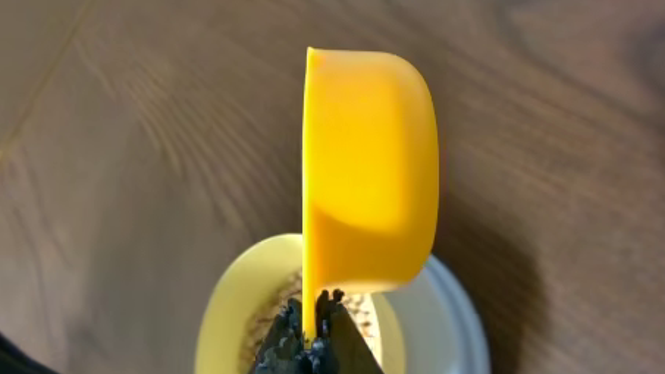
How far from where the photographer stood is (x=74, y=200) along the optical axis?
0.593 m

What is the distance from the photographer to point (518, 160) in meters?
0.282

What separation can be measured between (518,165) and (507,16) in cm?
10.4

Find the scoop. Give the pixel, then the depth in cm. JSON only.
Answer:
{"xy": [369, 179], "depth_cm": 9.5}

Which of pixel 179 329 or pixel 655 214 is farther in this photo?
pixel 179 329

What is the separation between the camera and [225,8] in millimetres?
522

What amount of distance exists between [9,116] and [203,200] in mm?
597

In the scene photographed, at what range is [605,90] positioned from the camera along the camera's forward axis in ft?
0.876

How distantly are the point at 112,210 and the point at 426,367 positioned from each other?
424 mm

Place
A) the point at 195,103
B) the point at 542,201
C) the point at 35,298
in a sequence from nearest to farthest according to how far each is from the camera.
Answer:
the point at 542,201 < the point at 195,103 < the point at 35,298

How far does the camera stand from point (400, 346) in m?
0.236

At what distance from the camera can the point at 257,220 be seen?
0.388m

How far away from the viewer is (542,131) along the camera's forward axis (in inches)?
11.00

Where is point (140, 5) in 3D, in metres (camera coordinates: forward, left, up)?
(0.662, 0.278, 0.263)

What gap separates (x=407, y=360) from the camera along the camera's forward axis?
0.784 feet

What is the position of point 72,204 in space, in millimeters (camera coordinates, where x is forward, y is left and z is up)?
(593, 337, -23)

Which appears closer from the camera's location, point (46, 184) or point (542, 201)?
point (542, 201)

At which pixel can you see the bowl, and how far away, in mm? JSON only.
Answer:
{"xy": [226, 311], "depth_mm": 274}

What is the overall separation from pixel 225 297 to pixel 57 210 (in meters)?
0.461
